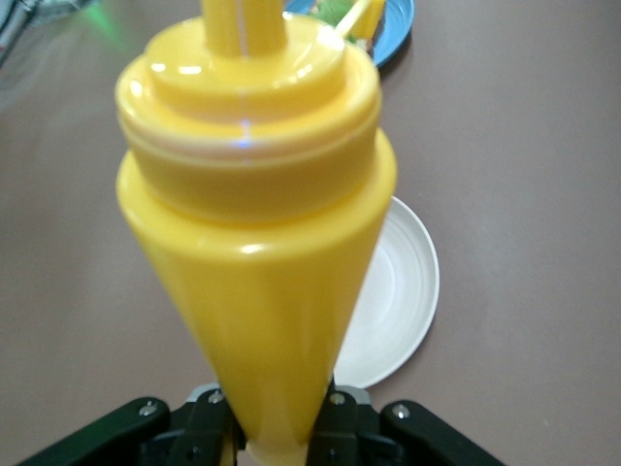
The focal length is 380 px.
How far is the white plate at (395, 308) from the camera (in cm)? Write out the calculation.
Actual size ≈ 14.2 cm
Edge pixels: (369, 385), (423, 225)
Size in the image = sqrt((423 - 369)^2 + (385 - 225)^2) = 169 px
Distance from the camera = focal length * actual size / size in the image = 380 * 14.2 / 169 = 31.9 cm
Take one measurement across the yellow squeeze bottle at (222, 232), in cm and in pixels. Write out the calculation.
Actual size ≈ 3.9 cm
Edge pixels: (135, 234), (379, 231)
Size in the image = sqrt((379 - 135)^2 + (234 - 231)^2) = 244 px
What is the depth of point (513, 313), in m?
0.305
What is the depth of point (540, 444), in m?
0.266
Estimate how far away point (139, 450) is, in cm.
10.1
